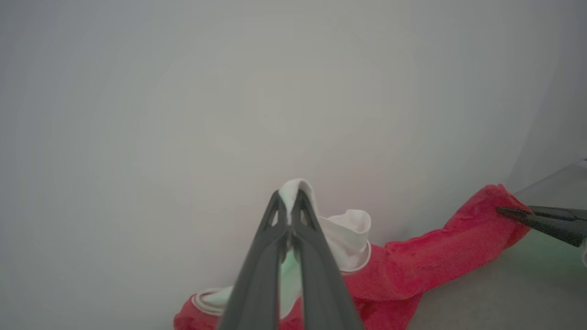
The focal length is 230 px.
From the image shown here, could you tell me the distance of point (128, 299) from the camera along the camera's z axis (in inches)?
8.65

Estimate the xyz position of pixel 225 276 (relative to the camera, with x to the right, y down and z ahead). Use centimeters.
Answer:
(-7.5, 13.1, 24.5)

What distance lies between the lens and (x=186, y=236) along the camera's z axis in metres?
0.23

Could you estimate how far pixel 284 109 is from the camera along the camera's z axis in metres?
0.24

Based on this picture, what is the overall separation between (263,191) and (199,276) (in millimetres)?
111

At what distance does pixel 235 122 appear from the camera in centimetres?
24.4

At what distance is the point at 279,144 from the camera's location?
24.2cm

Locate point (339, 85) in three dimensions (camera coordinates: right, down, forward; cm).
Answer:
(5.0, -7.9, 24.8)

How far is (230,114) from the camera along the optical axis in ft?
0.80

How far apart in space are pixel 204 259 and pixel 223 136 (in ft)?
0.43

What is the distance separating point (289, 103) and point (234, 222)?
142mm

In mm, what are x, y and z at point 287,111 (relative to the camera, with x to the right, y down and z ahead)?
(-6, -49, 243)

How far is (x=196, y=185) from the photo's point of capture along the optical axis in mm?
244

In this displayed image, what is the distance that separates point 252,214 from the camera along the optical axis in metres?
0.24

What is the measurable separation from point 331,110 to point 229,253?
0.611 ft

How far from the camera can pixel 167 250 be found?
8.76 inches
